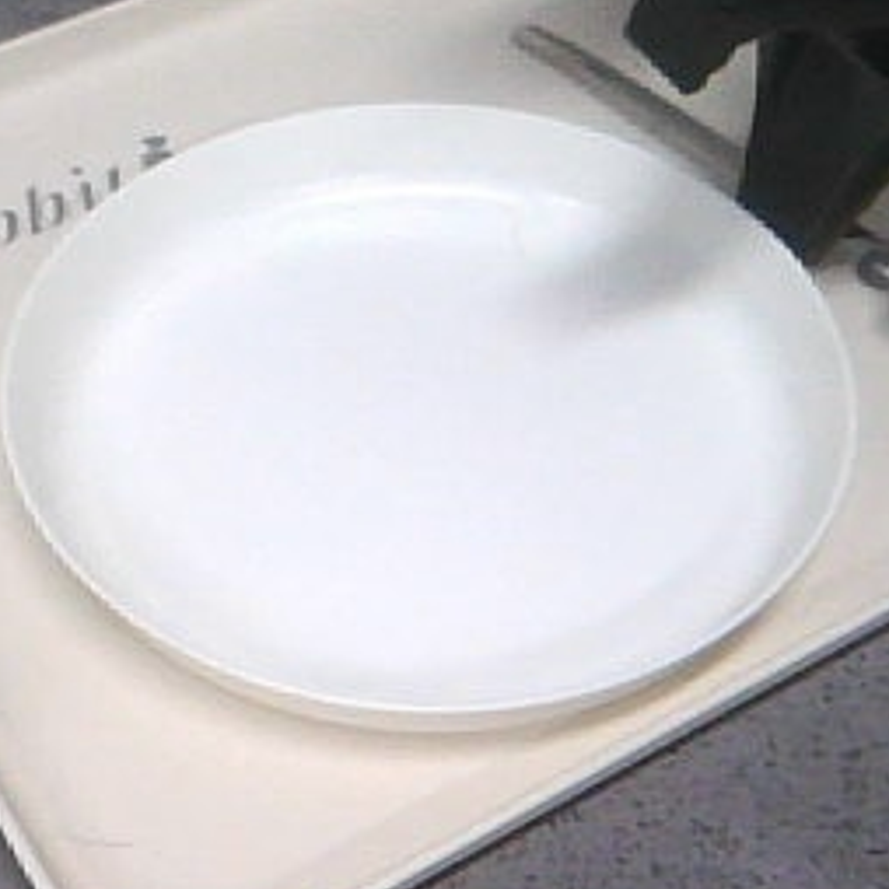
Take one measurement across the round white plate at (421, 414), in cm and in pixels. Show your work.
True span: about 18.1 cm
Opposite edges: (5, 416), (852, 416)
Apparent span = 852 - 5 = 847 px
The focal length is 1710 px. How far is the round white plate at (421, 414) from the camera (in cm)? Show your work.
Distance = focal length * true span / apparent span = 1710 * 18.1 / 847 = 36.5 cm
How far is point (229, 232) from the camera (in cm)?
41.6
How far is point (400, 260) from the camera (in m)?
0.416
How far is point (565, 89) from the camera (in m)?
0.459
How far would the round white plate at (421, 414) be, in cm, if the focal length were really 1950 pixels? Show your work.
Distance = focal length * true span / apparent span = 1950 * 18.1 / 847 = 41.7 cm
